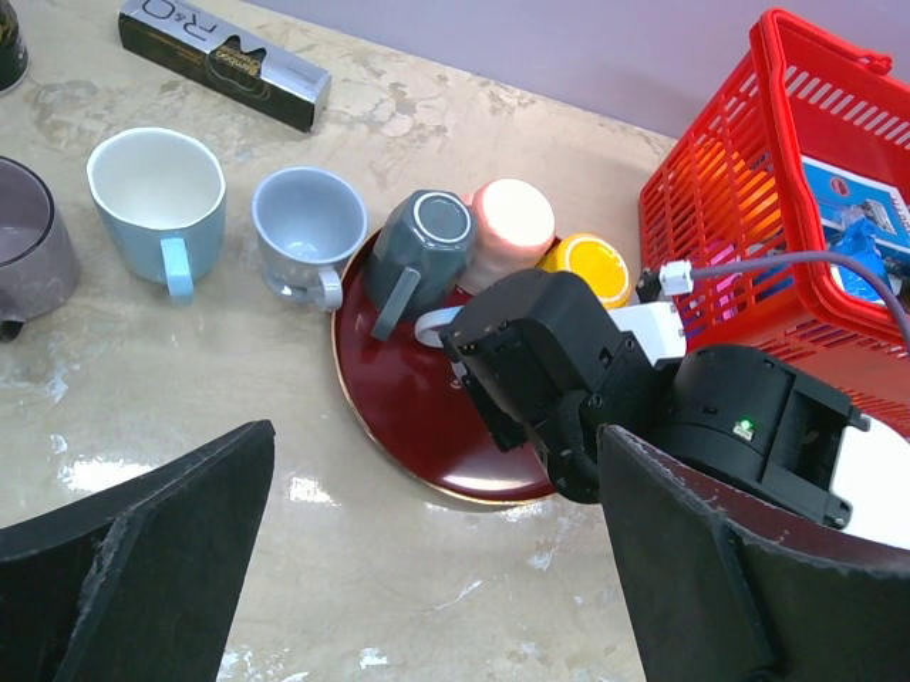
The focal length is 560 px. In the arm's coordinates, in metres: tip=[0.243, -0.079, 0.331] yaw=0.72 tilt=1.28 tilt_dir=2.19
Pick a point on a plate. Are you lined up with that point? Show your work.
Plate: at (414, 414)
Where the gripper would land if lowered vertically: (311, 540)
Error right in the image ≈ 0.077 m
Error up in the image ≈ 0.108 m
Image right, in the arm's axes = (cos(yaw), sin(yaw)) = (cos(0.72), sin(0.72)) = (0.752, 0.659)
Image up, in the arm's axes = (-sin(yaw), cos(yaw)) = (-0.659, 0.752)
Move = error right × image right + error up × image up = 0.077 × (0.752, 0.659) + 0.108 × (-0.659, 0.752) = (-0.013, 0.132) m
Target = tip + move = (0.243, -0.079) + (-0.013, 0.132) = (0.230, 0.053) m
Distance to move = √((-0.013)² + 0.132²) = 0.133 m
Lined up (within 0.02 m)? 0.133 ≥ 0.02, so no
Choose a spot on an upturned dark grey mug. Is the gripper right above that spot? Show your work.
Upturned dark grey mug: at (427, 240)
Where the gripper would land if lowered vertically: (311, 540)
Error right in the image ≈ 0.052 m
Error up in the image ≈ 0.210 m
Image right, in the arm's axes = (cos(yaw), sin(yaw)) = (cos(0.72), sin(0.72)) = (0.752, 0.659)
Image up, in the arm's axes = (-sin(yaw), cos(yaw)) = (-0.659, 0.752)
Move = error right × image right + error up × image up = 0.052 × (0.752, 0.659) + 0.210 × (-0.659, 0.752) = (-0.099, 0.192) m
Target = tip + move = (0.243, -0.079) + (-0.099, 0.192) = (0.144, 0.113) m
Distance to move = √((-0.099)² + 0.192²) = 0.216 m
Lined up (within 0.02 m)? 0.216 ≥ 0.02, so no
